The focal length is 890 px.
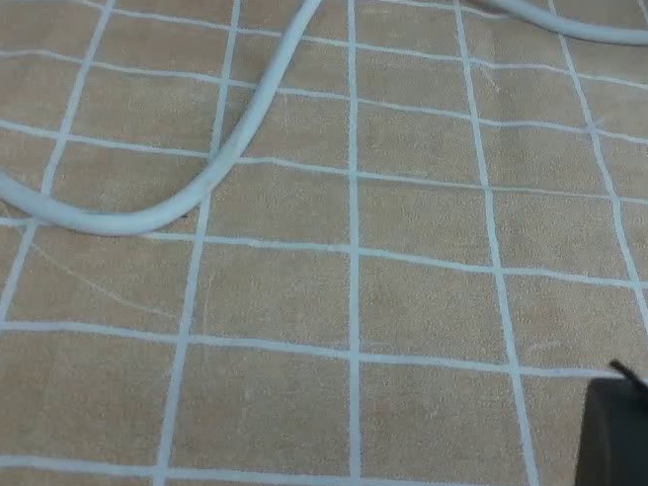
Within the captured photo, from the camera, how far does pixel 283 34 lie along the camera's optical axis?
13.72 inches

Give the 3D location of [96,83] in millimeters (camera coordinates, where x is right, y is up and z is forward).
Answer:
(-78, 55, 310)

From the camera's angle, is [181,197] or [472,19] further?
[472,19]

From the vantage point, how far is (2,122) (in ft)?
0.941

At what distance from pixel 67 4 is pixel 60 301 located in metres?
0.142

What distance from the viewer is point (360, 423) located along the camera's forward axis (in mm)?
238

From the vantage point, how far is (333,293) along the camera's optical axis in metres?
0.267

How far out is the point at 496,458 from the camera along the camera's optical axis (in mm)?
240

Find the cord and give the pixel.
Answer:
(232, 156)

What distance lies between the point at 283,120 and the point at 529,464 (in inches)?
5.83

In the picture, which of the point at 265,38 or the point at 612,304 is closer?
the point at 612,304

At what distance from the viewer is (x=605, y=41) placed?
409 millimetres

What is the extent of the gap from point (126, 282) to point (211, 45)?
0.400ft

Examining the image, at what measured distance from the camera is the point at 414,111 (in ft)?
1.119

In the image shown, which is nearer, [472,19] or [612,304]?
[612,304]

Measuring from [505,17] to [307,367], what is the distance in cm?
23.0

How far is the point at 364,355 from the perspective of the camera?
0.834ft

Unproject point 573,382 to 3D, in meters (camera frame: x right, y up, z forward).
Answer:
(0.074, -0.042, 0.264)
